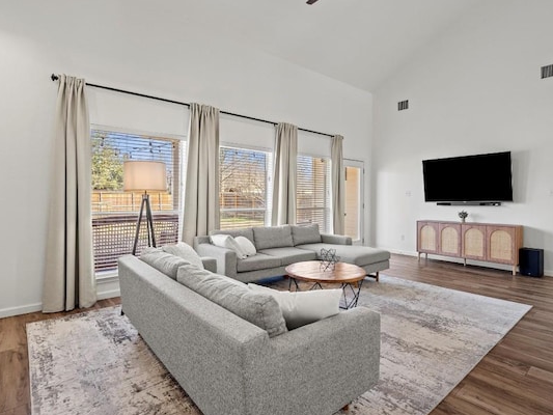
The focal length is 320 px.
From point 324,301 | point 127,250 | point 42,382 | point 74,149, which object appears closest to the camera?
point 324,301

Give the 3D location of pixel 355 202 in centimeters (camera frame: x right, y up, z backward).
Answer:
(189, 12, -761)

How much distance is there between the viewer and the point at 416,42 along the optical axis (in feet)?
21.4

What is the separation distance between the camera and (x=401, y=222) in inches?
283

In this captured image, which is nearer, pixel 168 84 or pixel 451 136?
pixel 168 84

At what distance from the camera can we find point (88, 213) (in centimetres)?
389

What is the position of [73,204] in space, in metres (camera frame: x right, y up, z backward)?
(-2.31, 0.03, -3.75)

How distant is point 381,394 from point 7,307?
153 inches

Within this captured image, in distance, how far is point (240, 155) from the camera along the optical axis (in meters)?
5.49

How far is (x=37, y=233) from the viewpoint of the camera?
375 cm

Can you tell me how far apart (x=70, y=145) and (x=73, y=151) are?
75 mm

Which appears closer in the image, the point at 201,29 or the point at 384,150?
the point at 201,29

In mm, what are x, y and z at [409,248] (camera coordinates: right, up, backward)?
(2960, -908, -7059)

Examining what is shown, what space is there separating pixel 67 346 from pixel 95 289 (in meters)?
1.26

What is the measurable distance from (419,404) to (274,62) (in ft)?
18.1

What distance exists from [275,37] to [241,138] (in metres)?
1.82

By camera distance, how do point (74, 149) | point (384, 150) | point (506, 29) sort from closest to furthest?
point (74, 149) → point (506, 29) → point (384, 150)

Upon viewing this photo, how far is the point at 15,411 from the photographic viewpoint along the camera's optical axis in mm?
2007

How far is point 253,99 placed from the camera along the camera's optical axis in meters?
5.53

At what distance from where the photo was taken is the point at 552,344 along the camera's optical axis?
2.73 meters

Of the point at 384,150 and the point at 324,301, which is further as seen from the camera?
the point at 384,150

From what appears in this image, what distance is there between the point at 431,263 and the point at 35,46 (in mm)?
6890

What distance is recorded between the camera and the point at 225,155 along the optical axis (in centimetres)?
532
